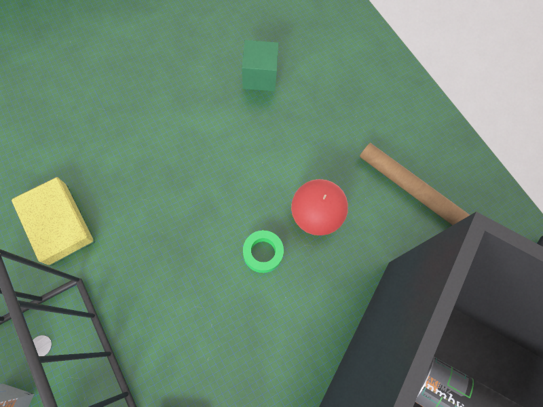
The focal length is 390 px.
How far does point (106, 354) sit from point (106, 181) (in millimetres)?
230

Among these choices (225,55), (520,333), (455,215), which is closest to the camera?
(520,333)

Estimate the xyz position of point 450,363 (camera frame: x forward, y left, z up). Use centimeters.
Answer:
(48.9, -22.2, -19.8)

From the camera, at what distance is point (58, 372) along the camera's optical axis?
46.8 centimetres

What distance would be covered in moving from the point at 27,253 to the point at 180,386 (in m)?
0.263

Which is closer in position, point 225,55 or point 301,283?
point 301,283

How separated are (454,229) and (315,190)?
0.589 feet

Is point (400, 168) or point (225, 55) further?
point (225, 55)

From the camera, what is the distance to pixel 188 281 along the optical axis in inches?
20.08

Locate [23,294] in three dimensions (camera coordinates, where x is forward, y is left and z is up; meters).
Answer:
(0.446, 0.281, -0.103)

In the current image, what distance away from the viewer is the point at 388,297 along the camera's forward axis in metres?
0.437

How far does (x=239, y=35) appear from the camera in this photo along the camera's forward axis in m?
0.645

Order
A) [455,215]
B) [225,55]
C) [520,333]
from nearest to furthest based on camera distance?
[520,333]
[455,215]
[225,55]

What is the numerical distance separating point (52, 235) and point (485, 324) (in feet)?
1.827

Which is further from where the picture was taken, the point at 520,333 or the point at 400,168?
the point at 400,168

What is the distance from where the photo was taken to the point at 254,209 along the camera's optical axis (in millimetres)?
547

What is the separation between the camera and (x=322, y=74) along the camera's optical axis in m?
0.627

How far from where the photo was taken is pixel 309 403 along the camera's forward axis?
1.539 ft

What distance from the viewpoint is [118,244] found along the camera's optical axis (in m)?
0.522

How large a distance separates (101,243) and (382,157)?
401 mm

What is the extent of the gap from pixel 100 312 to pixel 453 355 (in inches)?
17.54

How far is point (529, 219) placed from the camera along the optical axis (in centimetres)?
56.1

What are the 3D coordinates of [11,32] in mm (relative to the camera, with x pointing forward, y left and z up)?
(627, 415, 273)
